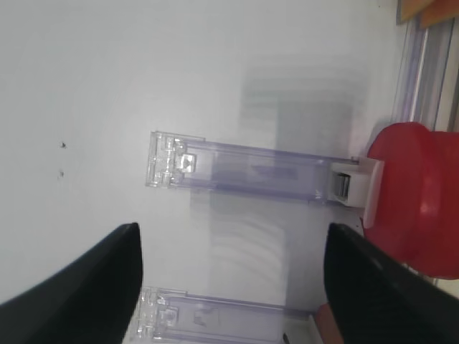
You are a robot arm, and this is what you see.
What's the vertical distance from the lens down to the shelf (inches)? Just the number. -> 9.7
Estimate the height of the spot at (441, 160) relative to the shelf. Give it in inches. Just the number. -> 3.0
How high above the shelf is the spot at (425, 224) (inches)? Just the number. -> 3.3
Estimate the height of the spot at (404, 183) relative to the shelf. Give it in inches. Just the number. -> 2.7
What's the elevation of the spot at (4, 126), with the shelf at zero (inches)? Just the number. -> 0.0
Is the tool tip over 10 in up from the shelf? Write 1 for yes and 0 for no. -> 0.
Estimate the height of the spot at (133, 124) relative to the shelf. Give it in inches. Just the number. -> 0.0
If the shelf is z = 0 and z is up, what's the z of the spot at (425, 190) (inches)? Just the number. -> 3.3
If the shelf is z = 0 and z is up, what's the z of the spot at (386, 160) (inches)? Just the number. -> 1.8
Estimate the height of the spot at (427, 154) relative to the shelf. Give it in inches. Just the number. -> 3.0
